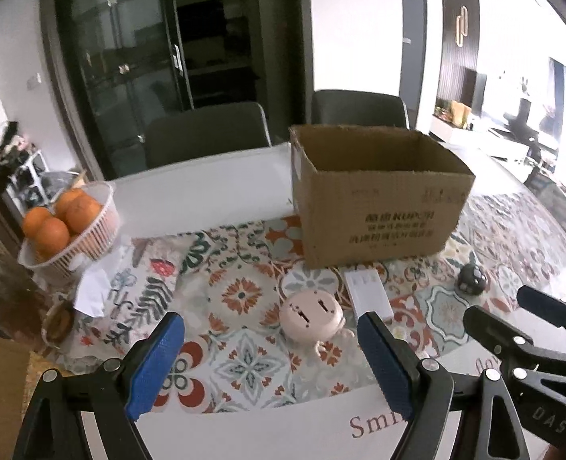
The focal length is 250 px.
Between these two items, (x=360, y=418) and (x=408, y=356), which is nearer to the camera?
(x=408, y=356)

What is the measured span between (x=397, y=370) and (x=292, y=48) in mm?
1655

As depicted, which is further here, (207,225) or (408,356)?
(207,225)

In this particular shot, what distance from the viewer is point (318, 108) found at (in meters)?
0.780

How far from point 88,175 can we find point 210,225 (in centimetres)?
154.5

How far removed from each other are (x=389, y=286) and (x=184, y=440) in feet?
1.059

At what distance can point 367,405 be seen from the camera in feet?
0.670

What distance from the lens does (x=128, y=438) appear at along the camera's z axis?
0.116ft

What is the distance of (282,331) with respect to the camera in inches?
10.89

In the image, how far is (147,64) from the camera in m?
1.049

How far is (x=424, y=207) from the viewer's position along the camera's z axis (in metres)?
0.274

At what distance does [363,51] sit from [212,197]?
53.72 inches

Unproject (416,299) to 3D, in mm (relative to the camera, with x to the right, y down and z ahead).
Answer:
(185, 92, 295)

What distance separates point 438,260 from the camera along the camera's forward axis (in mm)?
343

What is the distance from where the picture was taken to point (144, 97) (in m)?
1.190

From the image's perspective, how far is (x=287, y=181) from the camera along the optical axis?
51.3 cm

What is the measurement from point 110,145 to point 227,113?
1.271m

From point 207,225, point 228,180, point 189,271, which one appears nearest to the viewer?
point 189,271

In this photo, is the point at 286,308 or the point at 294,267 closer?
the point at 286,308

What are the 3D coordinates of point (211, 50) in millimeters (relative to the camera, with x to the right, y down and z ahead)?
(-722, -1927, 2024)

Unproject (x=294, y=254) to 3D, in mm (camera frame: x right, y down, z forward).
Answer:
(18, 37, 365)

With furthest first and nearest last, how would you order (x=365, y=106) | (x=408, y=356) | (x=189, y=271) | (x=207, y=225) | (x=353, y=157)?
(x=365, y=106) > (x=207, y=225) > (x=353, y=157) > (x=189, y=271) > (x=408, y=356)

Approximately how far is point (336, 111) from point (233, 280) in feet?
2.341
